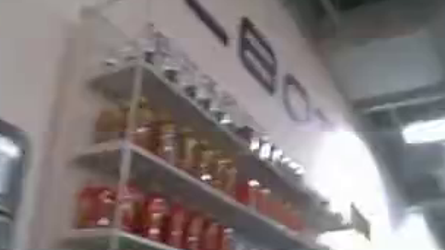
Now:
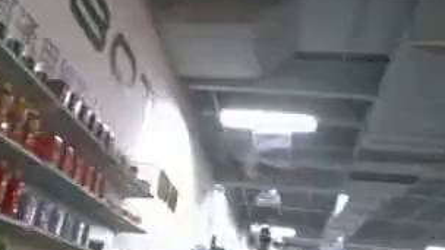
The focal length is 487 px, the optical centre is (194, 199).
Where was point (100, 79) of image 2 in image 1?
[276, 120]
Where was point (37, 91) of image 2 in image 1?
[228, 141]
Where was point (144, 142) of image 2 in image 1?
[327, 174]
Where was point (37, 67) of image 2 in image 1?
[225, 120]
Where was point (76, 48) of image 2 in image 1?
[251, 97]
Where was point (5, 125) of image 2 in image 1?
[206, 177]
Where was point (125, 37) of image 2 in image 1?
[294, 76]
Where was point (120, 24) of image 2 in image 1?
[287, 64]
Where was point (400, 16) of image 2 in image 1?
out of view
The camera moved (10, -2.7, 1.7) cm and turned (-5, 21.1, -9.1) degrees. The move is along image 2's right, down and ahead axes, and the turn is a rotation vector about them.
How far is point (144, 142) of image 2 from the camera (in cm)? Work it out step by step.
Same point in image 1: (327, 174)
Lens distortion: small
With the camera's turn undone = (327, 174) rotated by (5, -21.1, 9.1) degrees = (151, 139)
Parallax in x = 151 - 144 = 7 px, too small to triangulate
Depth ~ 495.1 cm
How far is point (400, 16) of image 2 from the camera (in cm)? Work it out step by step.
Same point in image 1: out of view, so can't triangulate
Depth ~ 410.0 cm
